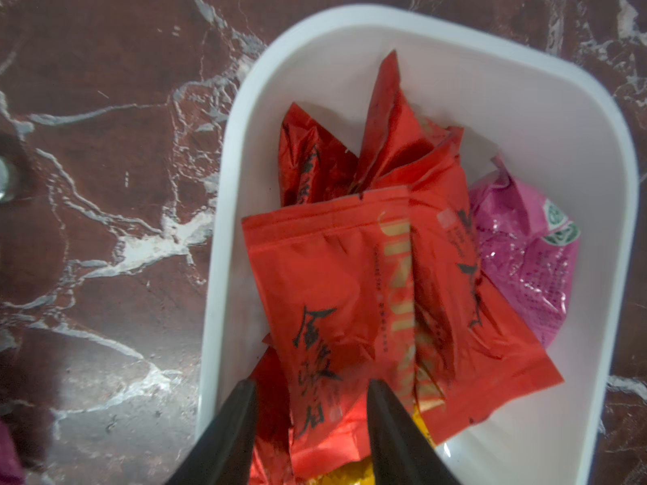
the red sachet at <329, 255> approach depth from the jaw tips (cm) = 1.4
the red sachet at <329, 255> up/down offset (gripper frame) (cm; count up as positive) = 4.4
the magenta bag at <529, 236> lateral offset from the jaws (cm; use signs: + is right) = 9.0
